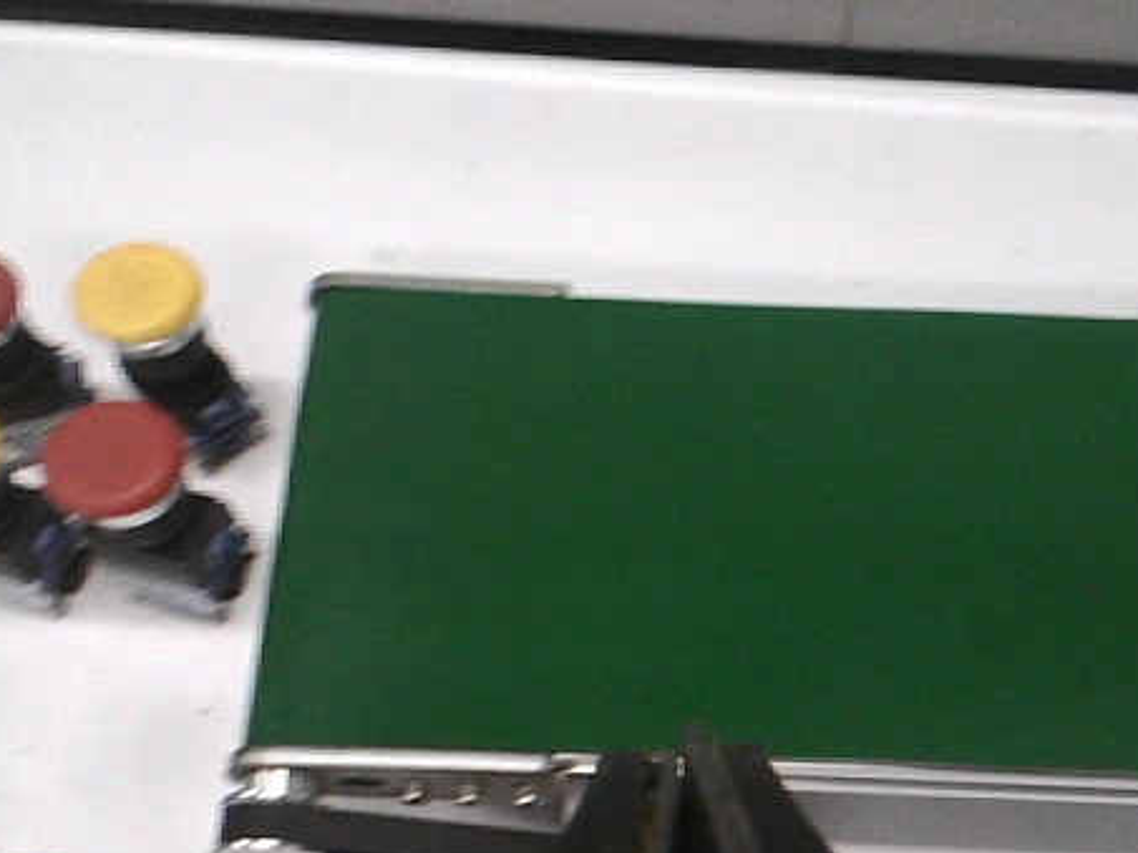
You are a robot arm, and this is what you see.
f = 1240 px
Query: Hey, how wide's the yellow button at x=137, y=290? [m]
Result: 0.036 m
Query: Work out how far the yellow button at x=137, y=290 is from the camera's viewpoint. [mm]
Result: 369 mm
